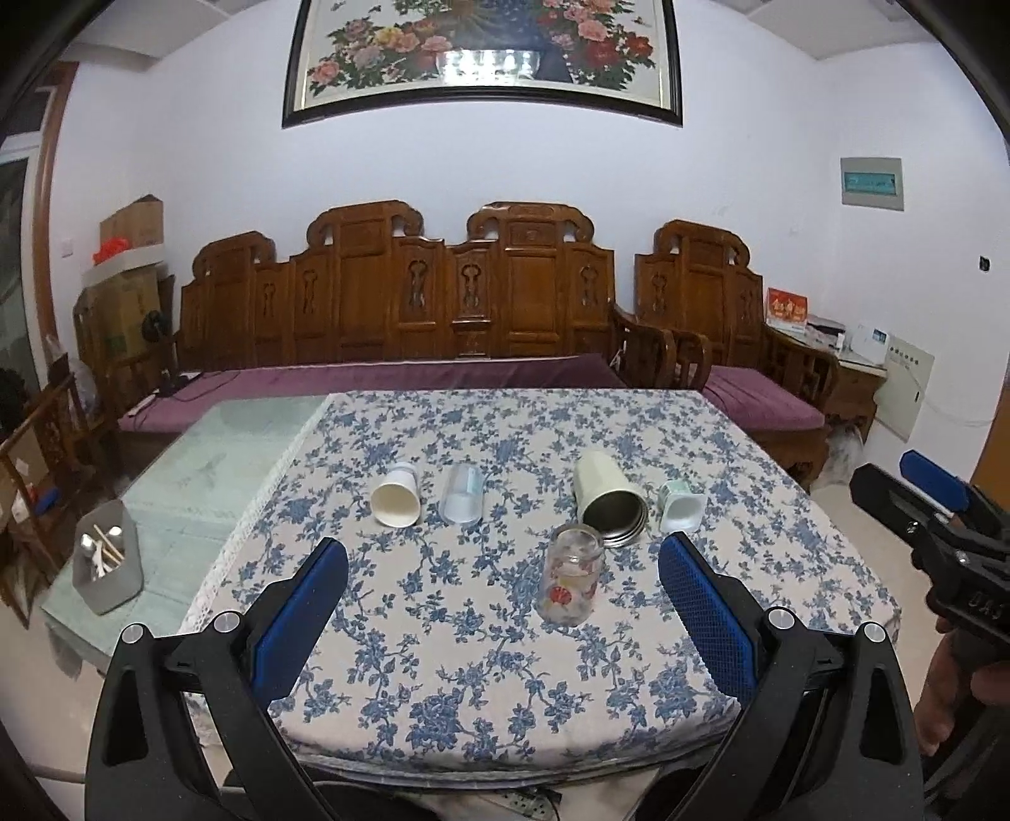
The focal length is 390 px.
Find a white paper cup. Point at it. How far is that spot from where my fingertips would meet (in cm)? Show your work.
Where the fingertips would meet: at (504, 530), depth ~ 13.1 cm
White paper cup: at (397, 496), depth ~ 50.4 cm
Forward = object depth - fingertip depth = 50.4 - 13.1 = 37.3 cm
Right of the fingertips ~ -14.5 cm
Down from the fingertips ~ 5.6 cm
Distance = sqrt(forward**2 + right**2 + down**2) = sqrt(37.3**2 + (-14.5)**2 + 5.6**2) = 40.4 cm
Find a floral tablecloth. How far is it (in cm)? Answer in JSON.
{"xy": [505, 669], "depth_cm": 33.0}
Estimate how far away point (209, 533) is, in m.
0.46
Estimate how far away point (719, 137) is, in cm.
124.4
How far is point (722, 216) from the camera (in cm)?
142.0
